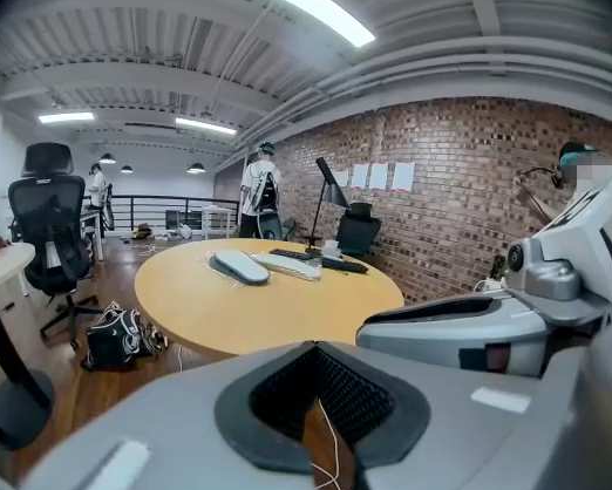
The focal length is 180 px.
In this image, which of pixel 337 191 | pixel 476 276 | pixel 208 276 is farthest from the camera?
pixel 476 276

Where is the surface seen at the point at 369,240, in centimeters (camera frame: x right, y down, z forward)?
(58.0, -4.2, 154.8)

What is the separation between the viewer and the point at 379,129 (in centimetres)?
182.2

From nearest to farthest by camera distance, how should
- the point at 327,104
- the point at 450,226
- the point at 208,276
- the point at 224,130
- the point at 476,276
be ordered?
the point at 208,276 < the point at 476,276 < the point at 450,226 < the point at 327,104 < the point at 224,130

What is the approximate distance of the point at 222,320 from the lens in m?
0.313

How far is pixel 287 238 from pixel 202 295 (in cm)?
280.2

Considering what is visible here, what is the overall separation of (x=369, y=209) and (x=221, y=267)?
1.407 meters

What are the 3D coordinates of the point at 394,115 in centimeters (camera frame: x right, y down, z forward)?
(99.0, -150.2, 165.6)

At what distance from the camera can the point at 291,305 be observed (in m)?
0.419

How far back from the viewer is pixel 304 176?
2.917 m

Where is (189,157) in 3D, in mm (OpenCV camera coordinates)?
(-3485, -2659, 4537)

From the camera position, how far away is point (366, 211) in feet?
5.205

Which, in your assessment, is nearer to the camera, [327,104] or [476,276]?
[476,276]

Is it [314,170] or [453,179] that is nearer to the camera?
[453,179]

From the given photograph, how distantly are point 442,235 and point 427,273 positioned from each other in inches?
15.46

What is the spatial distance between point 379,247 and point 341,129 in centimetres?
175.8

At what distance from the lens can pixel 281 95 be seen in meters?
2.728

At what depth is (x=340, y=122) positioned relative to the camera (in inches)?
89.89

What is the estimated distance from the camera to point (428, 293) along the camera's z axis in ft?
4.751

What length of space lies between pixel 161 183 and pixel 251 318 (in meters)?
5.858

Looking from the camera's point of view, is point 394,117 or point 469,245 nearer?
point 469,245

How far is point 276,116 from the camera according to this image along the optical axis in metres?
2.942

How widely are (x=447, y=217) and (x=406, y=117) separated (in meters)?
1.183
